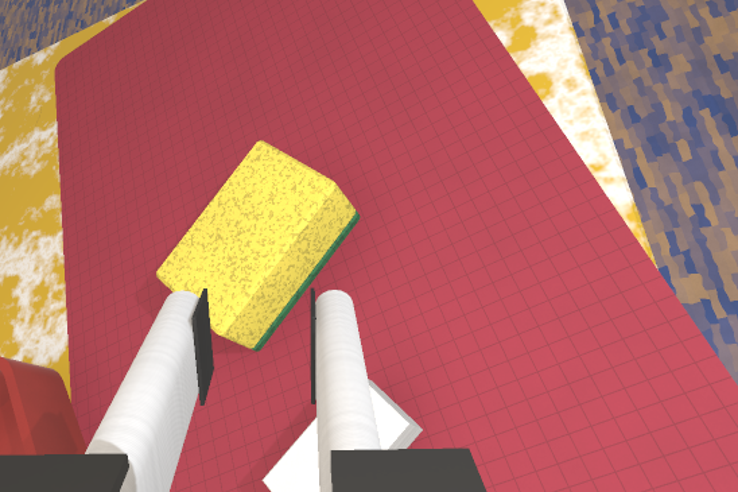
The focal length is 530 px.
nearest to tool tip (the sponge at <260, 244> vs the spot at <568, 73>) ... The sponge at <260, 244>.
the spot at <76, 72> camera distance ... 46 cm.
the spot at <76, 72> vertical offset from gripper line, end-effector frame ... 4 cm up.
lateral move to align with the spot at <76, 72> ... 19 cm left.
